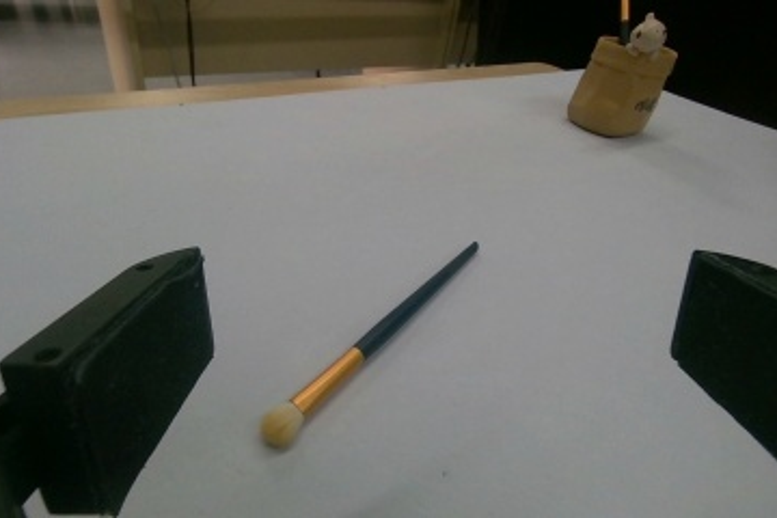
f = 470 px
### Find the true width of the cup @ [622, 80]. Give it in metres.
0.076

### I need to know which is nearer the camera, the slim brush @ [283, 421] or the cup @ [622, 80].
slim brush

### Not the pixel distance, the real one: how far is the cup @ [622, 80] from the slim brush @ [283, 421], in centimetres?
42.0

